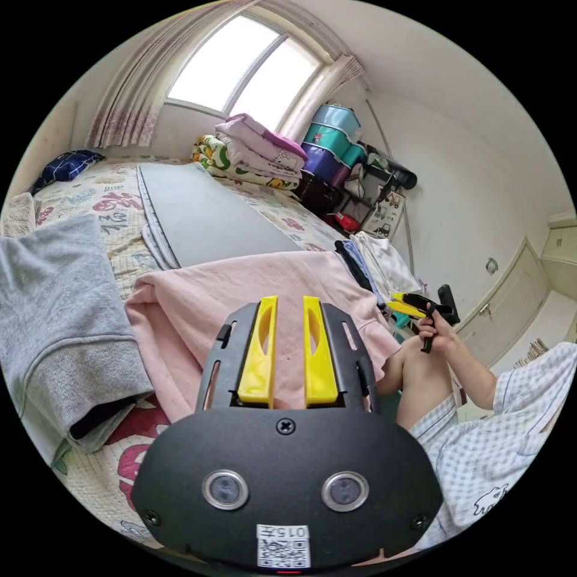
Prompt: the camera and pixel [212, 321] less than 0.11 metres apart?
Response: Nope.

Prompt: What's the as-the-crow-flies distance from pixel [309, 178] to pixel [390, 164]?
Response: 1.418 metres.

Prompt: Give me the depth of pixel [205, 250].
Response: 0.474 metres.

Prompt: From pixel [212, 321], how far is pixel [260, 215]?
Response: 0.841 metres.

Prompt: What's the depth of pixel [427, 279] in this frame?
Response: 2.360 metres.

